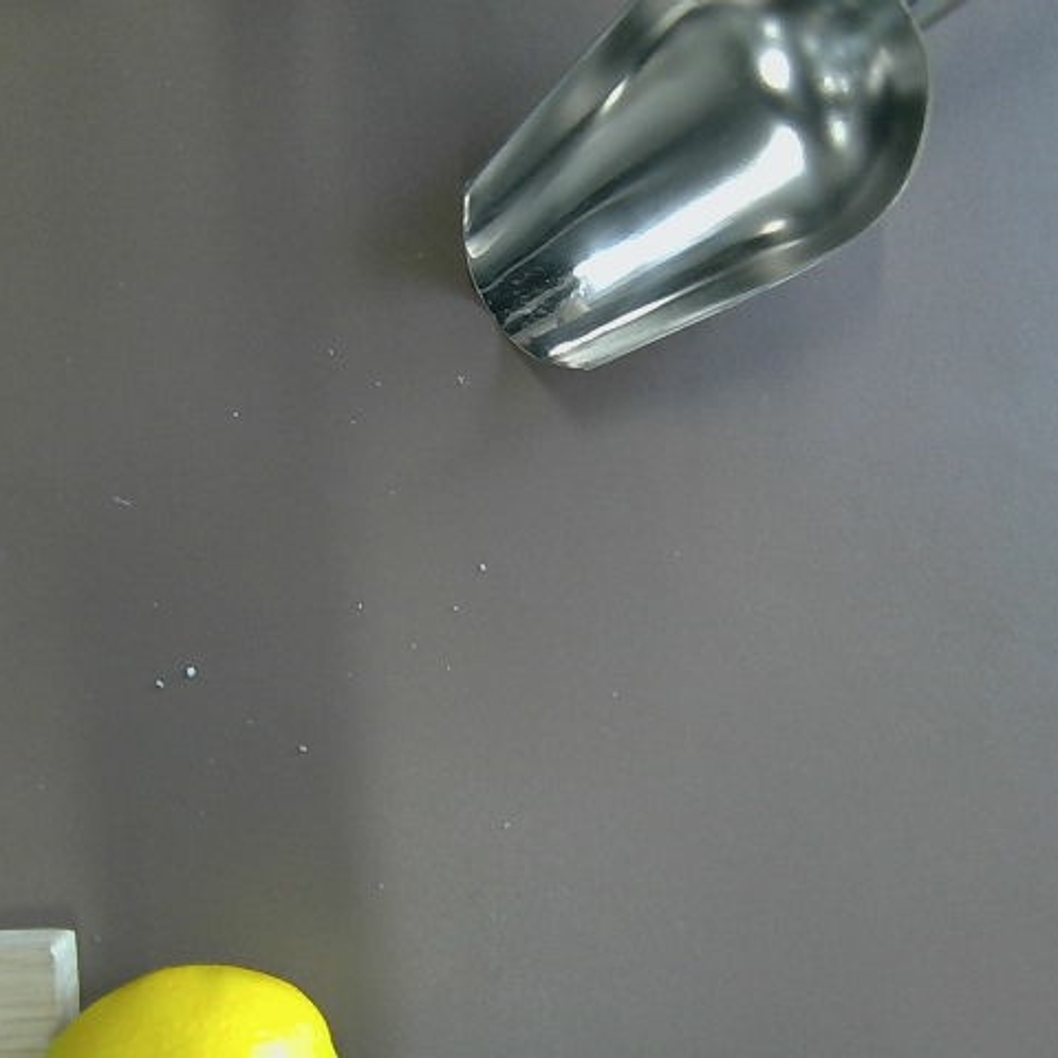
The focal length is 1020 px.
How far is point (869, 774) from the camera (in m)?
0.35
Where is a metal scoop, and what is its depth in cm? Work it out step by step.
Location: (724, 142)
Edges: (468, 254), (919, 42)
Size in pixels = sqrt((919 - 468)^2 + (254 - 42)^2) = 498 px
Physical size: about 14.8 cm
Distance = focal length * physical size / size in pixels = 1020 * 14.8 / 498 = 30.3 cm
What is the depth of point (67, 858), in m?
0.34
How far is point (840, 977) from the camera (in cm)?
35.2
